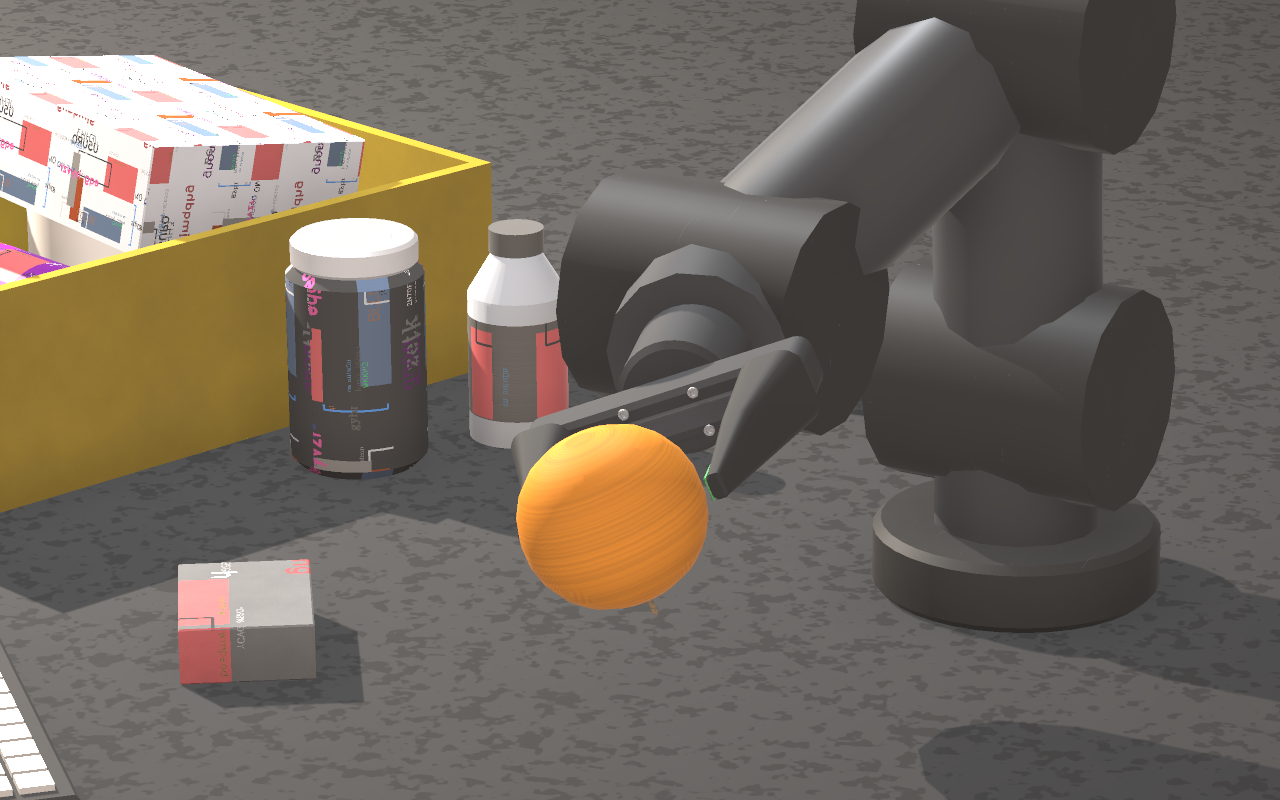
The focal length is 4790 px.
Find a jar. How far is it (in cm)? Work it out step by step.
Location: (356, 348)
Edge pixels: (353, 218), (359, 478)
Size in pixels = √((359 - 353)² + (478 - 218)²) = 260 px
Real size ≈ 13.9 cm
Depth = focal length · real size / size in pixels = 4790 · 13.9 / 260 = 256.1 cm
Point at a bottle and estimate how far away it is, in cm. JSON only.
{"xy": [514, 336], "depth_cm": 257.4}
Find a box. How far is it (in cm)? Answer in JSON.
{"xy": [157, 149], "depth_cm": 255.7}
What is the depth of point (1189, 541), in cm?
245.4
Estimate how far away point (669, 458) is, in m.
2.002
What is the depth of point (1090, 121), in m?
2.244
